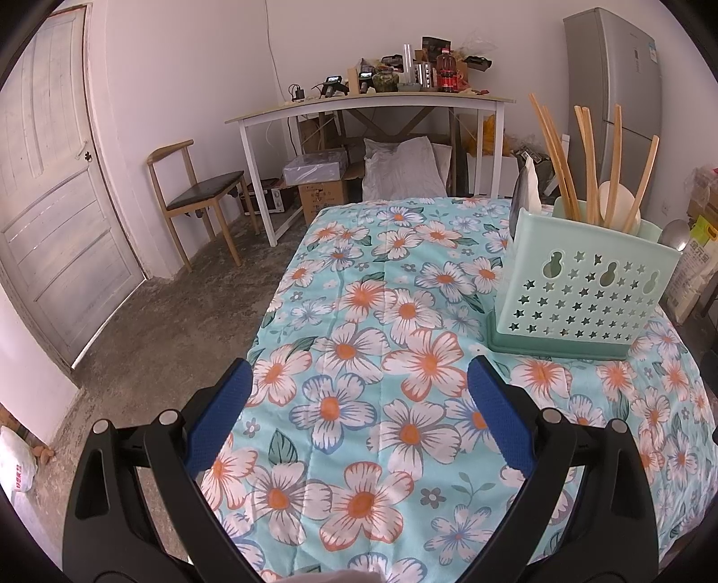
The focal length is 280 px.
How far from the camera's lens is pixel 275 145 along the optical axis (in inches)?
80.55

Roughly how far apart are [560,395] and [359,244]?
0.317 metres

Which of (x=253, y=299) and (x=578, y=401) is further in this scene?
(x=253, y=299)

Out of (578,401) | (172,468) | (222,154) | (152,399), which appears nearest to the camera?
(172,468)

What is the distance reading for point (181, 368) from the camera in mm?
861

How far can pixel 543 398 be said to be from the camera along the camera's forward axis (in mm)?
186

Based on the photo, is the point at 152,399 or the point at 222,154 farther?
the point at 222,154

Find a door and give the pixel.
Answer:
(54,202)

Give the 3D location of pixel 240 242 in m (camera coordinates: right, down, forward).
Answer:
(-0.730, -0.262, 1.551)

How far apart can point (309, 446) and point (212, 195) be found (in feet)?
4.132

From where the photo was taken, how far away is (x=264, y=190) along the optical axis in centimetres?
171.7

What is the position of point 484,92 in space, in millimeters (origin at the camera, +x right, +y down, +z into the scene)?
(721, -1126, 1193)

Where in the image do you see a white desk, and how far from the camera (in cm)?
[372,101], 87.1 cm

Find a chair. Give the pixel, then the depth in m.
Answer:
(198, 202), 1.103 m

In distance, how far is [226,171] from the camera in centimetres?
165.1

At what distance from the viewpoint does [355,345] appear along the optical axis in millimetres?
245

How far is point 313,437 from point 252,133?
218.6 centimetres

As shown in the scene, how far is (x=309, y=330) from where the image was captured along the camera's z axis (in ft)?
0.890

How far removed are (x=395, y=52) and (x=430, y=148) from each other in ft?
3.323

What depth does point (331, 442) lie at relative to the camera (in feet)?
0.598
